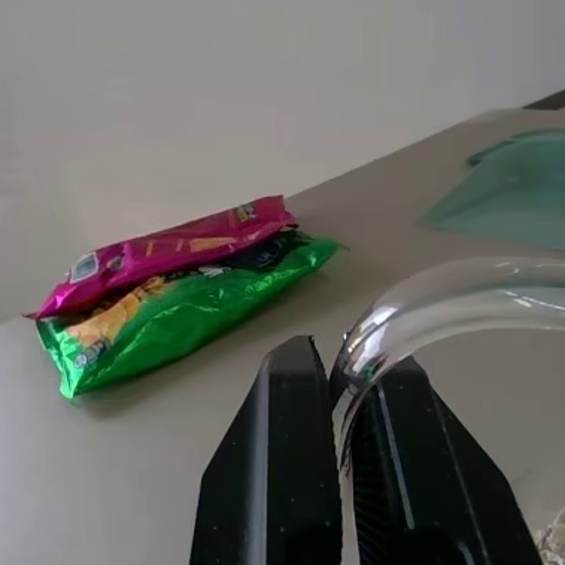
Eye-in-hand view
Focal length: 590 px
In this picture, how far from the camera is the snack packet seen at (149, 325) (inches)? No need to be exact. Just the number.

14

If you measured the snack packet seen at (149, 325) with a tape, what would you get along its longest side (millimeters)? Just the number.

195

